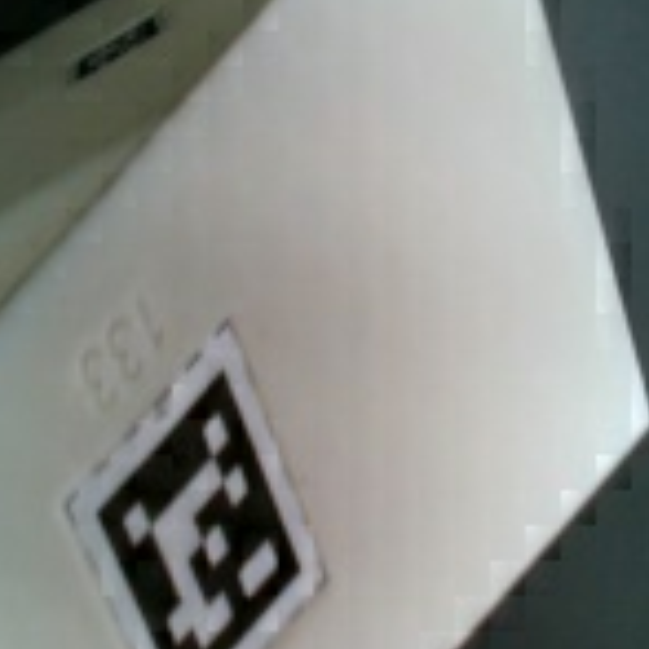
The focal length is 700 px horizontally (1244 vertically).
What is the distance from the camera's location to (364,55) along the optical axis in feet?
0.291

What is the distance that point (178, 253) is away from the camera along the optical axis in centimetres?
8.7

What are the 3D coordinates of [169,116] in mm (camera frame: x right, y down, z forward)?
(-19, -14, 85)

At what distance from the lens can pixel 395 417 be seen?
95 mm

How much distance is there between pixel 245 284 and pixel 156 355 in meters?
0.012

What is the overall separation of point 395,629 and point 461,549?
1.1 centimetres

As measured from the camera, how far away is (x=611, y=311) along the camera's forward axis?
0.323ft

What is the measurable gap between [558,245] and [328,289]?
0.032 metres

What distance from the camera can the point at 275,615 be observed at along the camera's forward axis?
95mm

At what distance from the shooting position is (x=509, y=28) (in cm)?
9.2

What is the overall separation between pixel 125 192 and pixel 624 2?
26.8 cm

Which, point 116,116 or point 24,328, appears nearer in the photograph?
point 24,328

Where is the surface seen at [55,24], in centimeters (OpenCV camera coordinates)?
(-8.9, -5.6, 23.3)

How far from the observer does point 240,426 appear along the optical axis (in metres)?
0.091

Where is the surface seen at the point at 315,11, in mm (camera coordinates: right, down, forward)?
(-1, -22, 87)

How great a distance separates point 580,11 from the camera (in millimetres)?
292

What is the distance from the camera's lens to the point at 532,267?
0.096 meters

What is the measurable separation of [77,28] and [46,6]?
0.033 meters

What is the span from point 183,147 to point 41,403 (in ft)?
0.082
